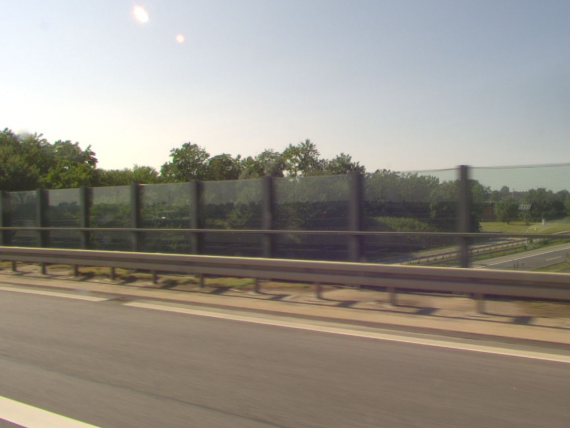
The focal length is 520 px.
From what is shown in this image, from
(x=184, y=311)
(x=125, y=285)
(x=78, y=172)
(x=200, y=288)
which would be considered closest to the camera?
(x=184, y=311)

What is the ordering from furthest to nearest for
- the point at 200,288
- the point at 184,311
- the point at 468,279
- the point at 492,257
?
the point at 200,288, the point at 184,311, the point at 492,257, the point at 468,279

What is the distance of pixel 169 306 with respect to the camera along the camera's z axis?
29.6 ft

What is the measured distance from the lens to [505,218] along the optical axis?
7695 mm

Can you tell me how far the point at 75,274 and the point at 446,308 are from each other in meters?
8.69

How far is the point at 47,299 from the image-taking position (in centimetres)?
1001

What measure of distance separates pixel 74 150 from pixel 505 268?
81.6 metres

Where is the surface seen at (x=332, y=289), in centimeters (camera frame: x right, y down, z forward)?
(87, 129, 928)

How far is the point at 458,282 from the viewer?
6.75 meters

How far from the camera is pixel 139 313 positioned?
27.7 ft

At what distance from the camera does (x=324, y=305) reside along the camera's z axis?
8.13 metres

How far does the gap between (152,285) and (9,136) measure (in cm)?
6726

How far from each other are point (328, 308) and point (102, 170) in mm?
71914

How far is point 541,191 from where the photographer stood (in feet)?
24.3

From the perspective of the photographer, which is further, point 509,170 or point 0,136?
point 0,136

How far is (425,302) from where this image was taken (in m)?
7.94

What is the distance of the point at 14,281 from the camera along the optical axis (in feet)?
41.0

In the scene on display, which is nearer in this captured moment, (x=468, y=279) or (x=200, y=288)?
(x=468, y=279)

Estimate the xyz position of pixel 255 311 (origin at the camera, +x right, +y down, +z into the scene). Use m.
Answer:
(-0.43, 1.44, 8.20)

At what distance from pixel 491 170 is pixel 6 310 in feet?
26.6

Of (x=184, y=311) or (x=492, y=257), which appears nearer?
(x=492, y=257)

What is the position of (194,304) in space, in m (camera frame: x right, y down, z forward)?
(-1.48, 1.46, 9.03)

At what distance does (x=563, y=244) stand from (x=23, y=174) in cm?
6236
